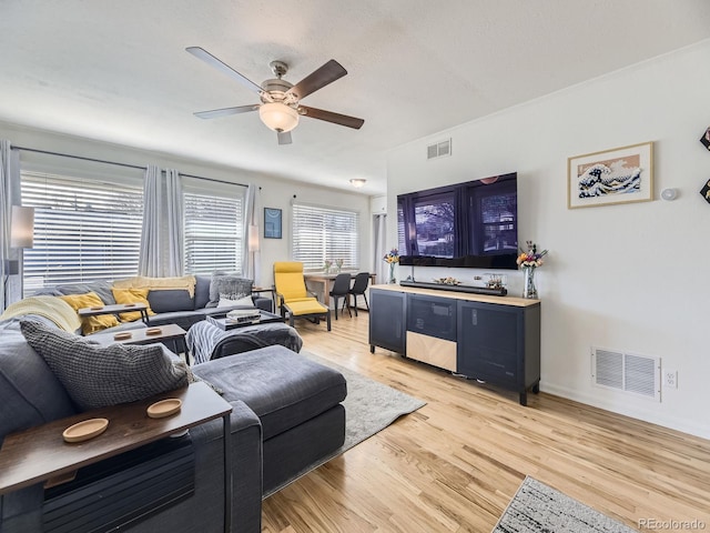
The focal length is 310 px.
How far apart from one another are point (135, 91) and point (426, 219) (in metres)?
2.96

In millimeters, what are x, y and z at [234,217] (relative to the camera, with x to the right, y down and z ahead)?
(-1988, -815, 5074)

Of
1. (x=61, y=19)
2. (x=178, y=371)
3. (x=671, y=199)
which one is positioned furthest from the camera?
(x=671, y=199)

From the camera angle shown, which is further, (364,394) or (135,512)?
(364,394)

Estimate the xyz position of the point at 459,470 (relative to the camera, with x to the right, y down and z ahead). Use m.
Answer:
(0.60, 1.16, 1.75)

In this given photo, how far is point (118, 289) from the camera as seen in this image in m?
3.74

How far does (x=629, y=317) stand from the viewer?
232 cm

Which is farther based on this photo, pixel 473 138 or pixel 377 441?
pixel 473 138

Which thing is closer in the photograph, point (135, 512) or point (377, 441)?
point (135, 512)

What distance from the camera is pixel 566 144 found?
2.59 m

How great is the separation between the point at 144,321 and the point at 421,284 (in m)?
3.12

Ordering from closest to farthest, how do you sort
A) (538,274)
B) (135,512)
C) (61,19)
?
(135,512)
(61,19)
(538,274)

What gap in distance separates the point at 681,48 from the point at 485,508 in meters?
3.09

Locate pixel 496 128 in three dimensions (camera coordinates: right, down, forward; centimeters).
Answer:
(139, -136, 302)

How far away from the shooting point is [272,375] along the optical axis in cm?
182

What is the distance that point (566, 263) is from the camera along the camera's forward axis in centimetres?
261

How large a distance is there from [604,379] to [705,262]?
106 centimetres

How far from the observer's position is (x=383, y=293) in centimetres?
356

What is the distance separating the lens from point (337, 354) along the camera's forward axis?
3678 mm

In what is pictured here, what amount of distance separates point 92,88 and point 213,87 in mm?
1023

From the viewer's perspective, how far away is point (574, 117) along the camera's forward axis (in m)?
2.55

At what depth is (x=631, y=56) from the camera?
2.12m

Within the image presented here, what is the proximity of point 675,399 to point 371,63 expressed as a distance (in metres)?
3.17
